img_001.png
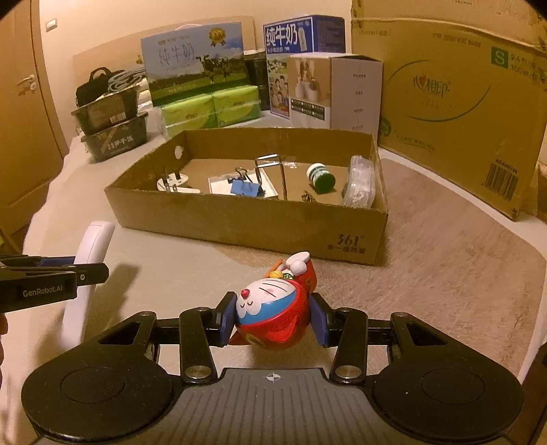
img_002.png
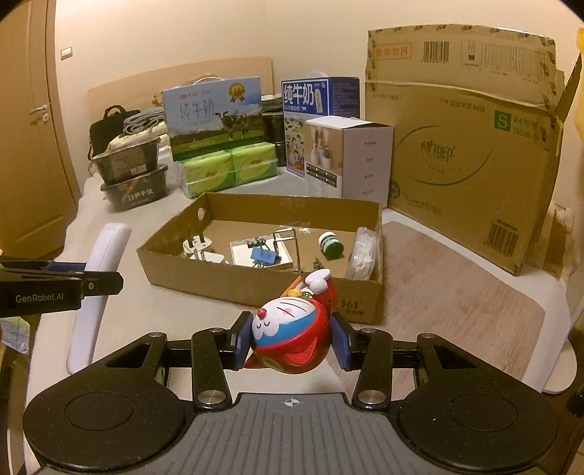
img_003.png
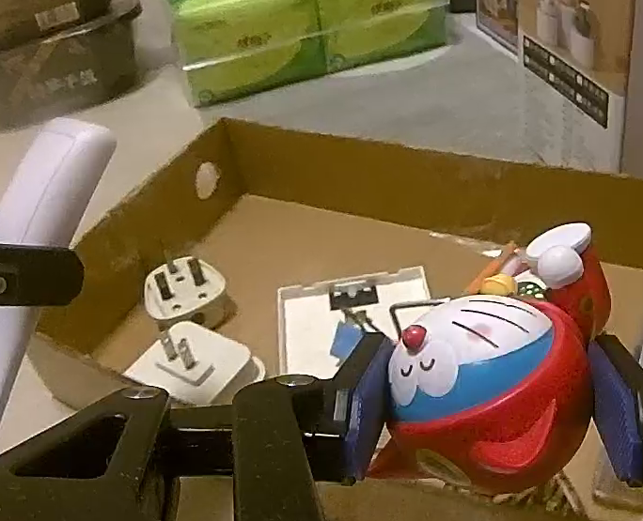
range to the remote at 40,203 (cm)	22.9
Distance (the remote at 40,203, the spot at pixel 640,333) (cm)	30.0
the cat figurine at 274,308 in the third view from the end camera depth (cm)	11.7
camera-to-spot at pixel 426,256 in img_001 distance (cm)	24.5
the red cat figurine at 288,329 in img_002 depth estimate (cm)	11.7
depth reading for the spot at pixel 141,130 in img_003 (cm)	62.7
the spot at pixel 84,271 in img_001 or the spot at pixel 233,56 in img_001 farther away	spot at pixel 233,56 in img_001
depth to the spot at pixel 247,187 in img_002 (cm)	70.1
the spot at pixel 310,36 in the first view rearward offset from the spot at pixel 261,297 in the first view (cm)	29.4
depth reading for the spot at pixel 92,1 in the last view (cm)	64.9
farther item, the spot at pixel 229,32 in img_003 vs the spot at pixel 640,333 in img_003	spot at pixel 229,32 in img_003
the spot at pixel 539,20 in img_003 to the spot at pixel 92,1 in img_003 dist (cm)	44.9
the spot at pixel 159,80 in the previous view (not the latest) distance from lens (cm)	134.7
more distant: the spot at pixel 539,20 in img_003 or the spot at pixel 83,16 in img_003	spot at pixel 83,16 in img_003
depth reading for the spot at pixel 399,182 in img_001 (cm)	36.2
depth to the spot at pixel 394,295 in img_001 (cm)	21.4
